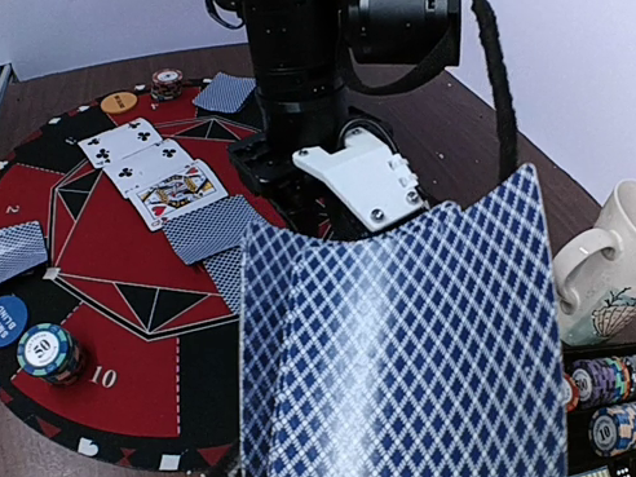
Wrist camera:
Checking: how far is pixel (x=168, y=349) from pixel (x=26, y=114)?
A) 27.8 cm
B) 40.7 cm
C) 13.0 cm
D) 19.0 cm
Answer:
B)
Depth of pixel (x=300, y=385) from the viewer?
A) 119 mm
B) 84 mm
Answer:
B)
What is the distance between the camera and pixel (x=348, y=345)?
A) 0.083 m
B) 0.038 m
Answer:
A)
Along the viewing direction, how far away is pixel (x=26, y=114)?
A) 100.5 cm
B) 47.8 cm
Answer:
B)
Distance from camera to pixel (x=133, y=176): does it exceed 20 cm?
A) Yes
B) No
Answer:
A)
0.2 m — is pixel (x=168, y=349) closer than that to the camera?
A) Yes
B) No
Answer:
B)
